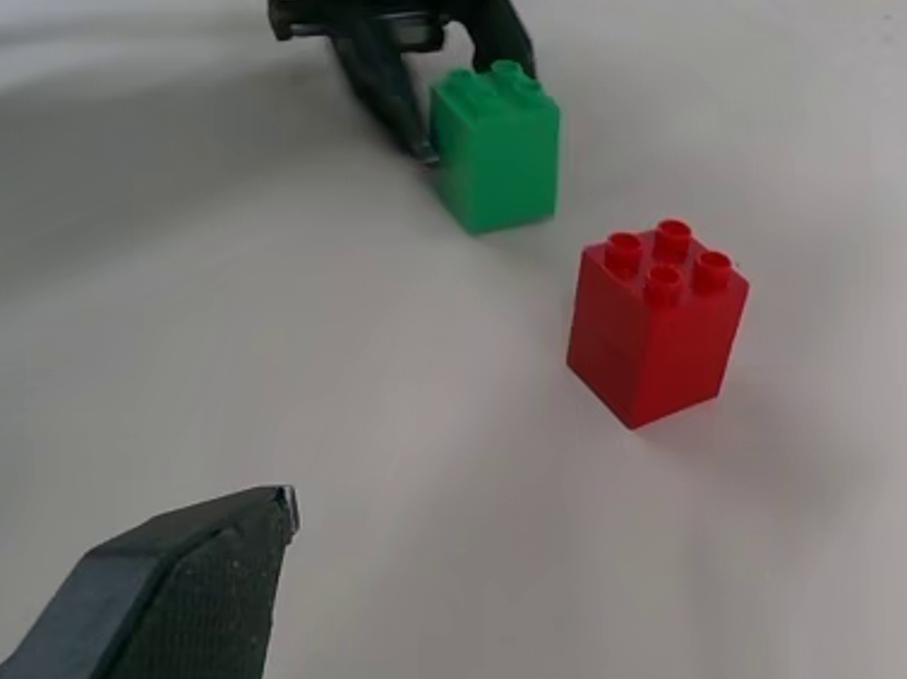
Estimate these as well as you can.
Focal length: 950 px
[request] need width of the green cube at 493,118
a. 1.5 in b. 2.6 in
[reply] a.
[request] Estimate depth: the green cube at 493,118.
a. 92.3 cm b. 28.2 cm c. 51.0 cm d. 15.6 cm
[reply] b.
